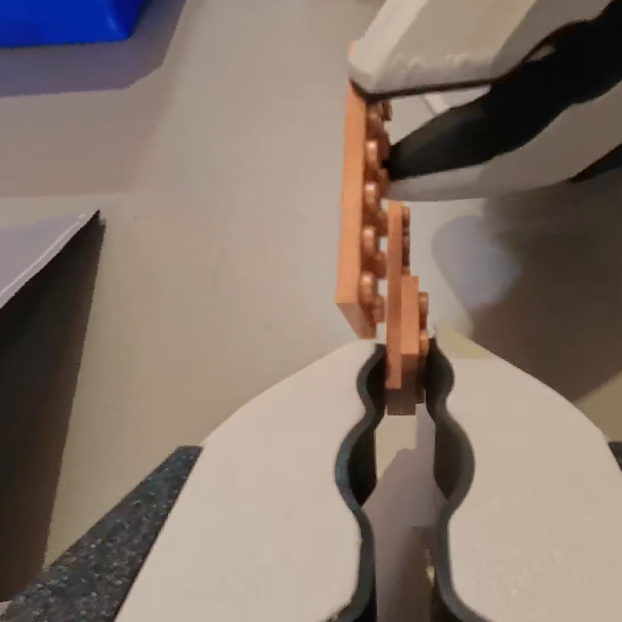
> Which one's further back, point (89, 411) or point (163, 63)? Answer in JSON.
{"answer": "point (163, 63)"}
> camera to point (473, 428) distance pls
I need it in metres. Answer in JSON.
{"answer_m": 0.093}
> I need the actual distance from point (89, 411) to point (20, 223), not the on-screen one. I need it in metres. Answer in JSON.
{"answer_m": 0.092}
